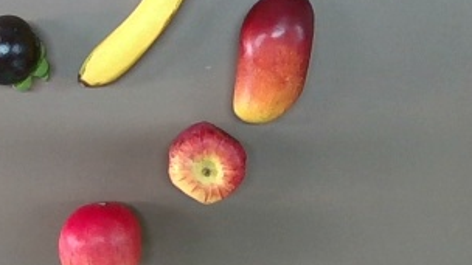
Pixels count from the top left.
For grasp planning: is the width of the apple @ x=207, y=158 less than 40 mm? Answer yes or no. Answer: no
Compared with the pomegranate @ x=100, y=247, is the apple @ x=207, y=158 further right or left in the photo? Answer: right
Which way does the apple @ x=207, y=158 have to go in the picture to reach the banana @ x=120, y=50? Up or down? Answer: up
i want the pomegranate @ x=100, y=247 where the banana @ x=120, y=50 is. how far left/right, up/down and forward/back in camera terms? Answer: right 17 mm, then up 171 mm, then forward 8 mm
